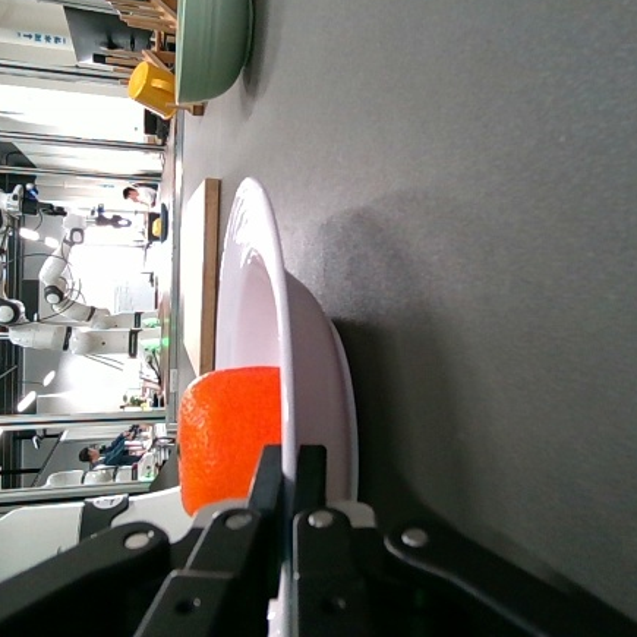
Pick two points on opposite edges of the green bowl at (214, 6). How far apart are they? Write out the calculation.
Actual span ≈ 5.9 cm
Opposite edges: (177, 19), (251, 19)
Apparent span = 251 - 177 = 74 px
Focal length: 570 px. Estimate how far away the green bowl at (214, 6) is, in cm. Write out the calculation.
Distance = focal length × actual span / apparent span = 570 × 5.9 / 74 = 45.4 cm
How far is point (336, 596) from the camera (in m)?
0.090
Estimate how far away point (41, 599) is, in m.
0.096
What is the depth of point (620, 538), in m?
0.094
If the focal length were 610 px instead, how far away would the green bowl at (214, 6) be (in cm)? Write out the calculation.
Distance = focal length × actual span / apparent span = 610 × 5.9 / 74 = 48.6 cm
